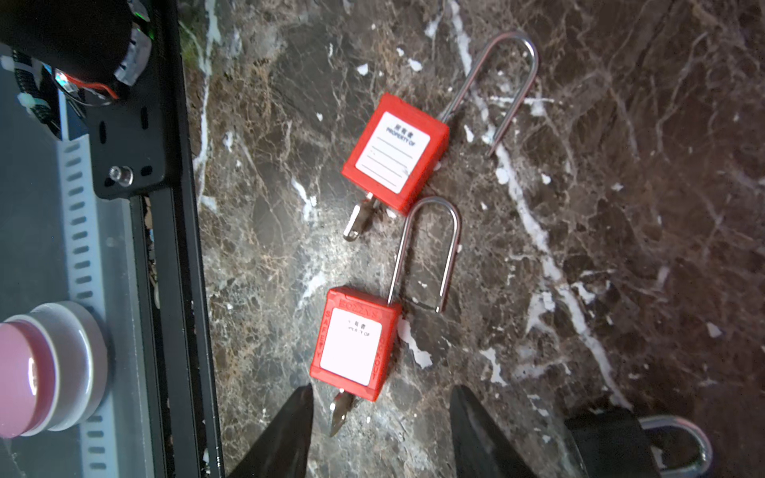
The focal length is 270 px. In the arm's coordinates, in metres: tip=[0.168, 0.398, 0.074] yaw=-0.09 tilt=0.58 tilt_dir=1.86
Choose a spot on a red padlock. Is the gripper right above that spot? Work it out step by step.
Red padlock: at (402, 143)
Where the gripper would land: (401, 347)
Gap right in the picture ≈ 0.005 m
Gap up in the picture ≈ 0.100 m
Picture right, in the arm's axes = (cos(yaw), sin(yaw)) = (cos(-0.09), sin(-0.09)) = (0.996, -0.090)
Picture up, in the arm's axes = (-sin(yaw), cos(yaw)) = (0.090, 0.996)
Move = gap right × picture right + gap up × picture up = 0.005 × (0.996, -0.090) + 0.100 × (0.090, 0.996) = (0.014, 0.099) m
Target = tip + move = (0.168, 0.398) + (0.014, 0.099) = (0.182, 0.497) m
Length of the move = √(0.014² + 0.099²) = 0.100 m
Lined up (within 0.02 m)? 0.100 ≥ 0.02, so no
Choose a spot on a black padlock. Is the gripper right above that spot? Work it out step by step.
Black padlock: at (612, 442)
Where the gripper would land: (401, 347)
Gap right in the picture ≈ 0.095 m
Gap up in the picture ≈ -0.030 m
Picture right, in the arm's axes = (cos(yaw), sin(yaw)) = (cos(-0.09), sin(-0.09)) = (0.996, -0.090)
Picture up, in the arm's axes = (-sin(yaw), cos(yaw)) = (0.090, 0.996)
Move = gap right × picture right + gap up × picture up = 0.095 × (0.996, -0.090) + (-0.030) × (0.090, 0.996) = (0.092, -0.038) m
Target = tip + move = (0.168, 0.398) + (0.092, -0.038) = (0.260, 0.360) m
Length of the move = √(0.092² + (-0.038)²) = 0.100 m
Lined up (within 0.02 m)? 0.100 ≥ 0.02, so no
